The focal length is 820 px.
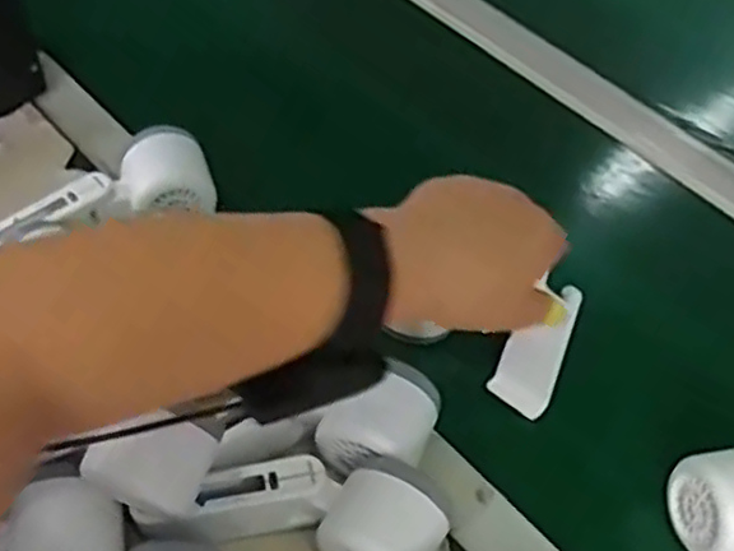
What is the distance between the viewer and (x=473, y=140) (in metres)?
0.900

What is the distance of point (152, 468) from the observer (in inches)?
15.34

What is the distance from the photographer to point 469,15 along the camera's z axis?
786mm

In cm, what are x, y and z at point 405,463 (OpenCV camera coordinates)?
(2.0, 10.2, 43.5)

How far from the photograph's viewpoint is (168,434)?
15.26 inches

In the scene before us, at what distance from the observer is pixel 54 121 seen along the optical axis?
64.6 cm

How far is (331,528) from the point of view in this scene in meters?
0.411

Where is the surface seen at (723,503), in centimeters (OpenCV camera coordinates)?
(18.4, 12.2, 44.0)

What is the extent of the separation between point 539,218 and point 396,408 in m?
0.124

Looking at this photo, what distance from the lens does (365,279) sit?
1.133 ft

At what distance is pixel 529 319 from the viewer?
0.419 m

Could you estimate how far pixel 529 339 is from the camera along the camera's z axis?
0.524 m

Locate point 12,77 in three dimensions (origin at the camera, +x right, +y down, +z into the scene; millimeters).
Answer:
(-265, -143, 612)
